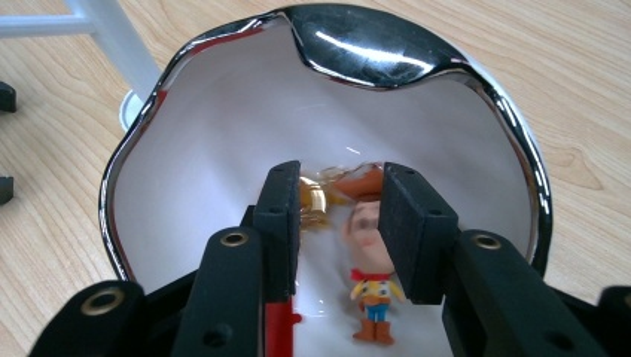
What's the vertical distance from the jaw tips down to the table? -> 7.3 cm
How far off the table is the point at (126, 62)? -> 5.9 cm
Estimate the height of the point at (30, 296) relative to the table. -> 0.0 cm
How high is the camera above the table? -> 17.8 cm
